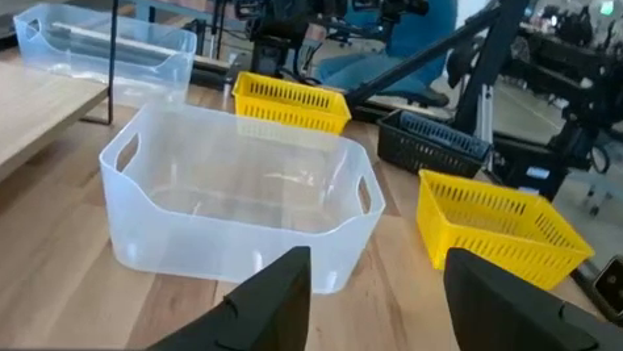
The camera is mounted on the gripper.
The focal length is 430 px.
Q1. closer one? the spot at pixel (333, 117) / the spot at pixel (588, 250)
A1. the spot at pixel (588, 250)

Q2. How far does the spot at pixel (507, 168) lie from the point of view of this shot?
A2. 818 mm

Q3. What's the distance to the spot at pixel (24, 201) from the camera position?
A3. 358 mm

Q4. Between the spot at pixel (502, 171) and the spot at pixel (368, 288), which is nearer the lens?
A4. the spot at pixel (368, 288)

